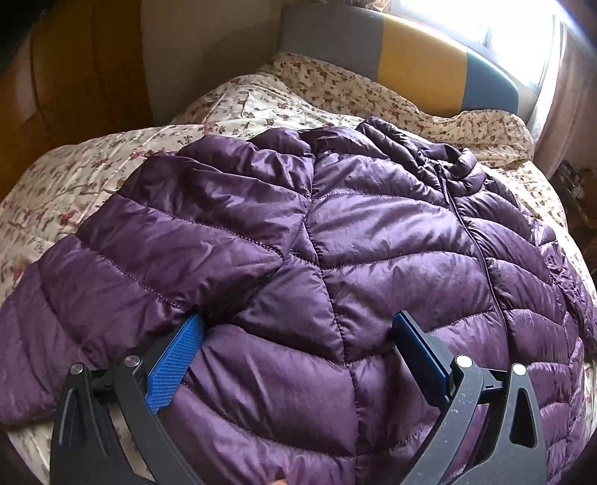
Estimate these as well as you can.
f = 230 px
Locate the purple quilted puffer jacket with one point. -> (335,238)
